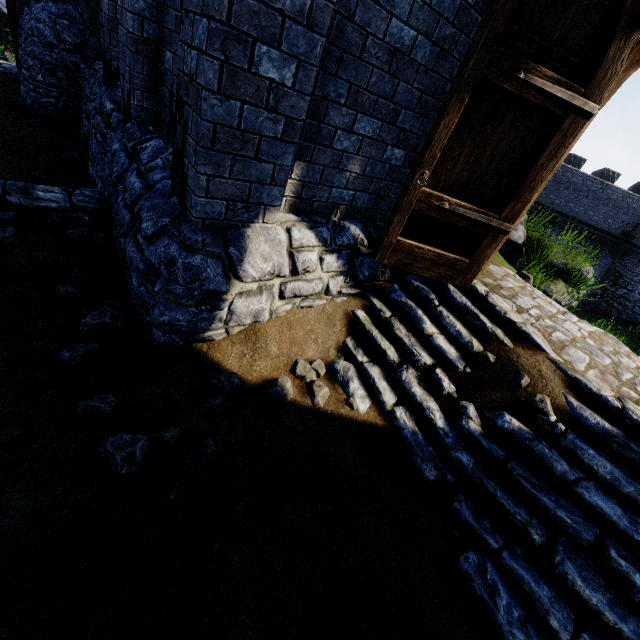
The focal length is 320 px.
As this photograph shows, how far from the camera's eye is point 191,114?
2486mm

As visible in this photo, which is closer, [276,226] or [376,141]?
[276,226]

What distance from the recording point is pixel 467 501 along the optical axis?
2809mm

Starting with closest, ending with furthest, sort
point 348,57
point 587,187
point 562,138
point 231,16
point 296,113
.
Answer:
point 231,16 → point 296,113 → point 348,57 → point 562,138 → point 587,187

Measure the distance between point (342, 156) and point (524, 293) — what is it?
3604mm

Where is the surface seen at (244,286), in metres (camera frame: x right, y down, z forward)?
(-0.73, -0.32, 3.08)

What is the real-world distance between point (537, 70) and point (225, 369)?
12.7ft

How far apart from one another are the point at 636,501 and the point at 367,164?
4.05 meters

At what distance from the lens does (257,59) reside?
2230 mm

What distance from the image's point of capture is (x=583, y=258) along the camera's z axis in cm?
754

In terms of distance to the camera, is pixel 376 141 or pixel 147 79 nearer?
pixel 376 141

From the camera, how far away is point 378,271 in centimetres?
428

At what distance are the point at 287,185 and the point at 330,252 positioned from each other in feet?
2.89

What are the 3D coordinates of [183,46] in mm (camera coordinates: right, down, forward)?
(-1051, -2105, 2463)

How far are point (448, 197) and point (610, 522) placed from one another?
3.24 m

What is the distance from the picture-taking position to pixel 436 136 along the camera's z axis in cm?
303

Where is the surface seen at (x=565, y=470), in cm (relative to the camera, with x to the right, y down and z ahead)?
(220, 135, 287)

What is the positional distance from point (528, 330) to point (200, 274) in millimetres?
3838

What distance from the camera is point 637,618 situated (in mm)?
2266

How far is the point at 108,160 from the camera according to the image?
15.6 ft

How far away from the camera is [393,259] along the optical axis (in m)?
3.81

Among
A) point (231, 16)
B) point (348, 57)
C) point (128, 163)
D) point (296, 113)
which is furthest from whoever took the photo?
point (128, 163)
